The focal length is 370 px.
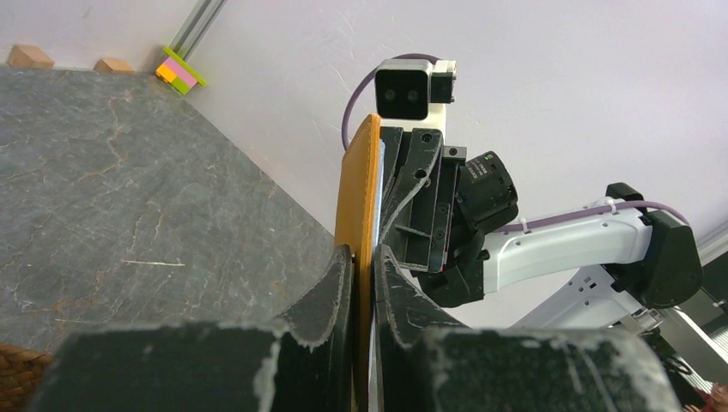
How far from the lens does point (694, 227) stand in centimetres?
72.8

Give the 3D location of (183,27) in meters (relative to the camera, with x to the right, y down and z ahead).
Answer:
(-0.364, -0.350, 0.717)

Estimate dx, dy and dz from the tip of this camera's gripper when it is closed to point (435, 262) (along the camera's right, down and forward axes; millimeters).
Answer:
(48, 20, 109)

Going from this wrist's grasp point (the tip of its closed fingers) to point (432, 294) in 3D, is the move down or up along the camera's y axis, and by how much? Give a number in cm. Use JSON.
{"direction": "down", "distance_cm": 6.7}

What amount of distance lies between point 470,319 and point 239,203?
22.57 inches

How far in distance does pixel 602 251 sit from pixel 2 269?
1.820 ft

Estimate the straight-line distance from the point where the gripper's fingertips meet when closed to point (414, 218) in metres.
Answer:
0.117

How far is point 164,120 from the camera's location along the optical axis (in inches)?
24.63

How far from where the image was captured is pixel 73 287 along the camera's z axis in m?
0.331

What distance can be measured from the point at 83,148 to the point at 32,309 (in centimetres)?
23.5

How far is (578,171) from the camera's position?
0.724 meters

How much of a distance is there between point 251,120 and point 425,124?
0.572 m

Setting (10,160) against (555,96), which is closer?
(10,160)

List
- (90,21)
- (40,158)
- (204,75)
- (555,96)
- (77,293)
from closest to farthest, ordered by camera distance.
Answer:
1. (77,293)
2. (40,158)
3. (90,21)
4. (555,96)
5. (204,75)

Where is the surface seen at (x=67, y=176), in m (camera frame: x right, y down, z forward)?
(-0.337, -0.034, 0.409)

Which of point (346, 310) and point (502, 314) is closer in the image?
point (346, 310)

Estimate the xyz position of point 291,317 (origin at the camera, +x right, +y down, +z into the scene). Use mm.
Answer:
(-17, 24, 80)

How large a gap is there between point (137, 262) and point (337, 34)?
1.738 ft

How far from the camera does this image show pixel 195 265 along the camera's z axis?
1.484ft

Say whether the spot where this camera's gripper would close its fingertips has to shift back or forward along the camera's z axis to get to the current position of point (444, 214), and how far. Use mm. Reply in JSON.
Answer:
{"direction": "forward", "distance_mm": 118}

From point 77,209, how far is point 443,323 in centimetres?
45.2

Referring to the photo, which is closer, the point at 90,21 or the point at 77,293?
the point at 77,293

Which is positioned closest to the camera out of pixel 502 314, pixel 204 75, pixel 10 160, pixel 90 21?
pixel 10 160

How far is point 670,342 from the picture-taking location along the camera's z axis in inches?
38.91

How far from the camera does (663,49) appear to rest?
63.8 centimetres

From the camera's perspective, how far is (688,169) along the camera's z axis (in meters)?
0.695

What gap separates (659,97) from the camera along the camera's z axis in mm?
662
